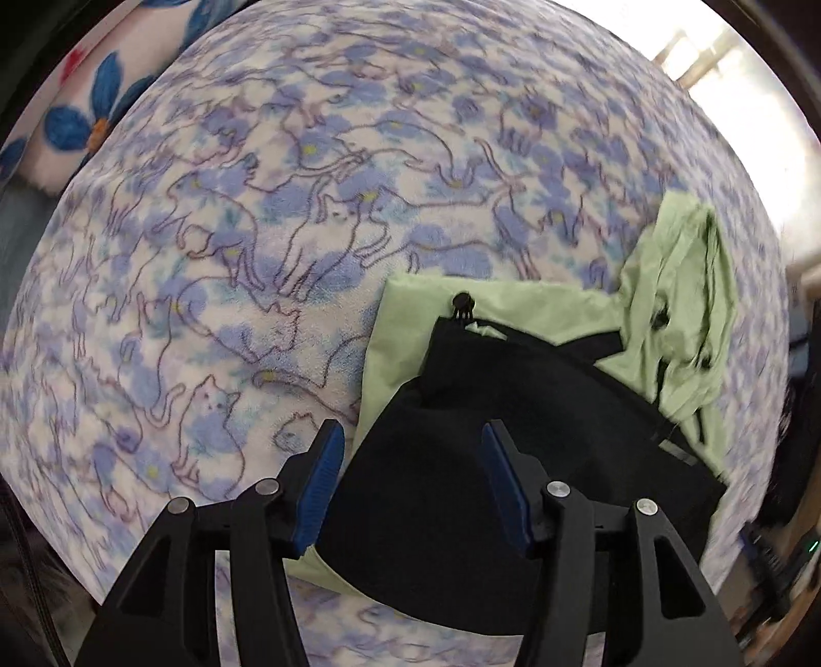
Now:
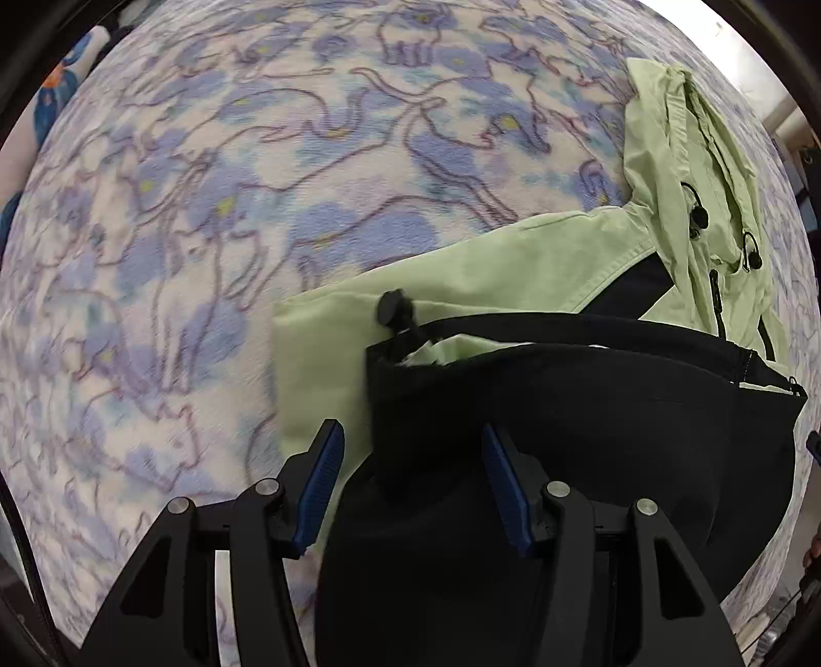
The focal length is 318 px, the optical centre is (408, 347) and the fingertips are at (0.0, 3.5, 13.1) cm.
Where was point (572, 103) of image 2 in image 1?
[607, 215]
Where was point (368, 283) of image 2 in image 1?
[449, 283]
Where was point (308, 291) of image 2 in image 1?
[410, 273]
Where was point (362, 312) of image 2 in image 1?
[442, 296]
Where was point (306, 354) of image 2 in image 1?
[403, 305]
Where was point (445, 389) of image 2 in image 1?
[473, 348]
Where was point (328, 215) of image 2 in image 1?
[435, 234]
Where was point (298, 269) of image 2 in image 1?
[408, 258]
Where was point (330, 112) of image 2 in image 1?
[454, 166]
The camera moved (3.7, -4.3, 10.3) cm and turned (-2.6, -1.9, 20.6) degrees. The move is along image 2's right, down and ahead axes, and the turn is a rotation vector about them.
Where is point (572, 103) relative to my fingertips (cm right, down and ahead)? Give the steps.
Same point in image 1: (607, 215)
Lens distortion: too large to triangulate
Depth ~ 16.7 cm
Right of the camera ~ 12.9 cm
Down from the camera ~ -19.1 cm
Offset = (right, down, depth) - fingertips = (12.9, -19.1, 16.7) - (0.0, 3.5, 13.1) = (12.9, -22.6, 3.6) cm
Would closing now pinch that exact spot? no
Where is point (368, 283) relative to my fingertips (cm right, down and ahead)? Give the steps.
Same point in image 1: (449, 283)
Lens distortion: small
Corrected for the turn = (449, 283) rotated by (2.6, 1.9, -20.6) degrees = (432, 255)
Parallax in x = 432 - 368 = 64 px
Pixels from centre = 432 - 408 = 24 px
Depth = (focal length * move right - pixels from centre * move ahead) / parallax = (318 * 3.7 - 24 * 10.3) / 64 = (1176.6 - 247.2) / 64 = 929.4 / 64 = 14.5 cm
Right of the camera = (x - centre x) * depth / focal length = (368 - 408) * 14.5 / 318 = -1.8 cm
Down from the camera = (y - centre y) * depth / focal length = (283 - 347) * 14.5 / 318 = -2.9 cm
Offset = (right, down, depth) - fingertips = (-1.8, -2.9, 14.5) - (0.0, 3.5, 13.1) = (-1.8, -6.4, 1.4) cm
Would closing now pinch that exact spot? no
